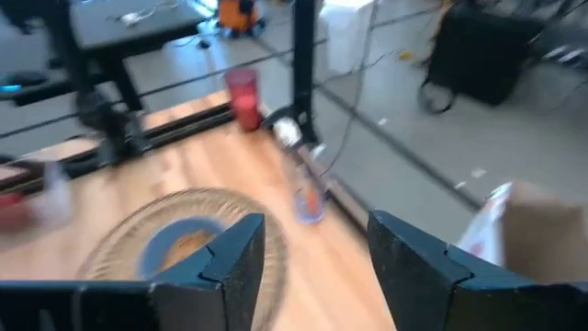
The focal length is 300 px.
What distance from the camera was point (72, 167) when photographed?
0.74 meters

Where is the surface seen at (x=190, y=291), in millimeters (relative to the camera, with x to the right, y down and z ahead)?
(-17, 20, 49)

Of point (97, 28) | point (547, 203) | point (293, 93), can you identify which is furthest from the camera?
point (293, 93)

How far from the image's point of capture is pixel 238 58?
3053 mm

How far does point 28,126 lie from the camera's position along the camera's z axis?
234.1cm

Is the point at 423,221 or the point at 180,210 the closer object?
the point at 180,210

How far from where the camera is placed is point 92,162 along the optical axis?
75.9cm

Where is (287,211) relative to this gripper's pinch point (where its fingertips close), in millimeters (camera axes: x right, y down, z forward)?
(-20, 75, 526)

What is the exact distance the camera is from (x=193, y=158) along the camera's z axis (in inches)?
30.29

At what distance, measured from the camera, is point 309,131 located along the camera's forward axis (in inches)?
75.90

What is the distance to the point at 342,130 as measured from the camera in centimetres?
211.6

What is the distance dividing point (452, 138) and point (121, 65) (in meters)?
1.92

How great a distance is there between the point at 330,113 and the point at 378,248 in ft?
7.31

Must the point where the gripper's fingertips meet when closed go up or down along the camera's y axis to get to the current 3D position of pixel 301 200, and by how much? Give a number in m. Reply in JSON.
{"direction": "down", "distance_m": 0.044}

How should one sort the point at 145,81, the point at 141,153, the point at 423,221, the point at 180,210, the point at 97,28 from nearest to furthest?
the point at 180,210, the point at 141,153, the point at 97,28, the point at 423,221, the point at 145,81

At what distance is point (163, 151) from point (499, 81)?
2.19 m

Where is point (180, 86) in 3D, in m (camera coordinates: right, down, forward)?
(-0.994, -0.723, 2.679)

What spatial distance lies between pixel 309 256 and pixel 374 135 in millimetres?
1633

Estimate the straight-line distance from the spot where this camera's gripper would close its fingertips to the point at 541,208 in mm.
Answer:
233

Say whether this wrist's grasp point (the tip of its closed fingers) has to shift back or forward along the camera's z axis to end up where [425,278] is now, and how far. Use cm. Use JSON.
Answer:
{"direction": "back", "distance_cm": 4.1}

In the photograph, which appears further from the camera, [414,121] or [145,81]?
[145,81]

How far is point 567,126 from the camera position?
2.01m

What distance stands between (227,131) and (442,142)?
63.94 inches

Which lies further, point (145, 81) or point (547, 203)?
point (145, 81)

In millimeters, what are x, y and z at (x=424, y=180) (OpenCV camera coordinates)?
(766, 75, 1734)

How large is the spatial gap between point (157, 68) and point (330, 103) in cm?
181.1

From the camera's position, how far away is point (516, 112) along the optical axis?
7.053 ft
